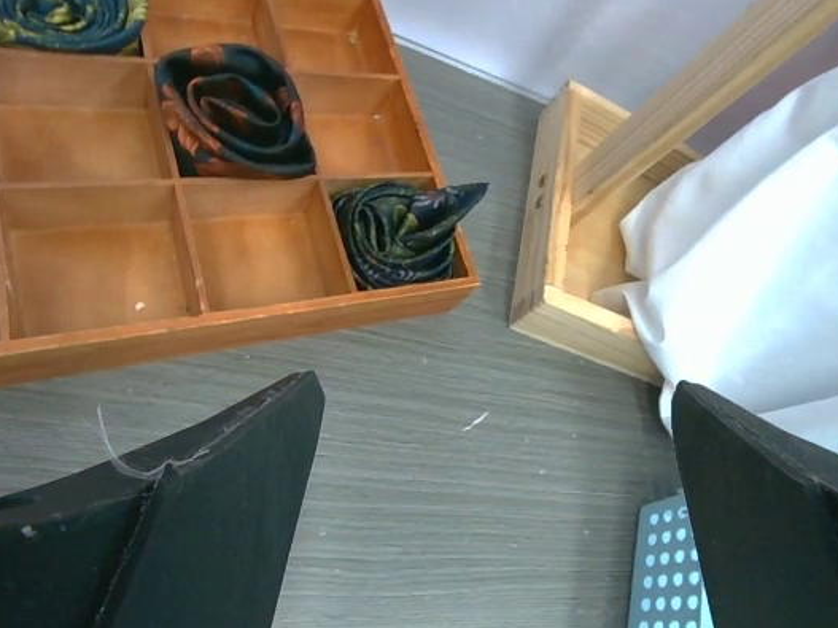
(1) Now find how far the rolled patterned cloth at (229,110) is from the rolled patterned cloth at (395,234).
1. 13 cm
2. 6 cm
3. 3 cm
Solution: 1. 13 cm
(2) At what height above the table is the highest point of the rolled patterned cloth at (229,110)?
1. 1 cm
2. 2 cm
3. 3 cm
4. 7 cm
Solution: 4. 7 cm
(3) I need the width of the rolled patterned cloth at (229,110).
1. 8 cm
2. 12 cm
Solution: 1. 8 cm
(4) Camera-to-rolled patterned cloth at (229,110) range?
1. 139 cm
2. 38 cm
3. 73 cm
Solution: 2. 38 cm
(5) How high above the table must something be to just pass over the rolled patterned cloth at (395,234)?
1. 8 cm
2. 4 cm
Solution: 1. 8 cm
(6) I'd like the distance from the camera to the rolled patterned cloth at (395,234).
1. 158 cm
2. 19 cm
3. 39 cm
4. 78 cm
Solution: 3. 39 cm
